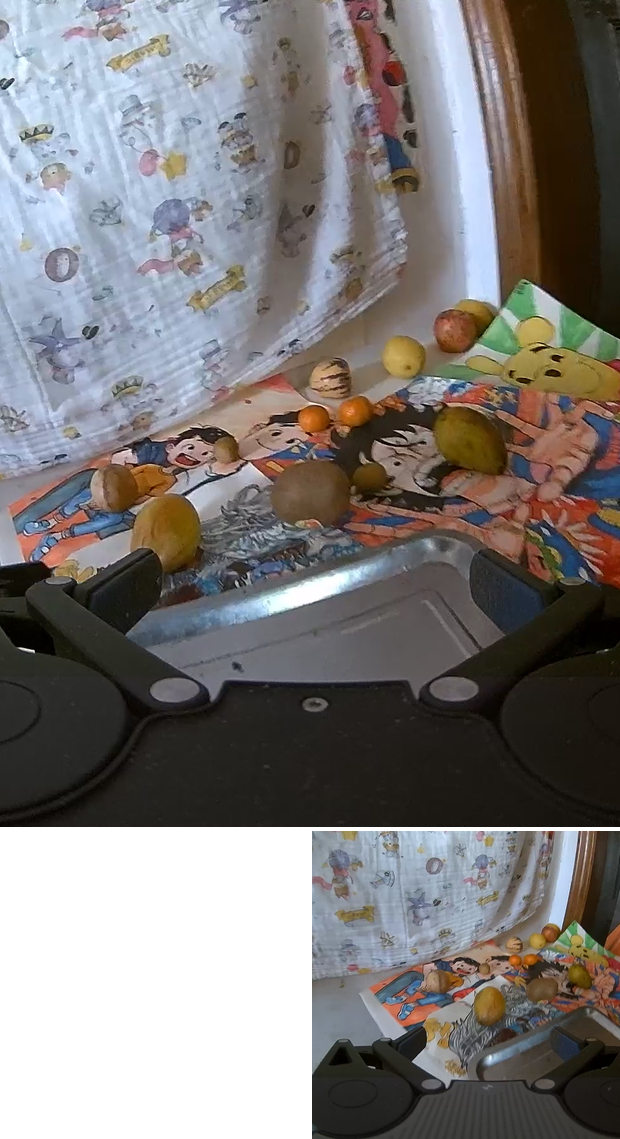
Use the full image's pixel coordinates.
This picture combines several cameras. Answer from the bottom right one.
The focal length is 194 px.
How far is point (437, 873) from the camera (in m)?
0.328
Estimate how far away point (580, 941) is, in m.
0.715
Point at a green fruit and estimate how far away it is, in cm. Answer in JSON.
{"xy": [579, 976], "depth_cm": 44.9}
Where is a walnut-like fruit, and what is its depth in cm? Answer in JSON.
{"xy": [437, 979], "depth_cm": 36.3}
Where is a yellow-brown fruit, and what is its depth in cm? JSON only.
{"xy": [489, 1006], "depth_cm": 31.0}
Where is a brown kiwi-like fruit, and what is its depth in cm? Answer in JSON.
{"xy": [541, 988], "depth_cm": 37.1}
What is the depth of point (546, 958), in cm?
59.5
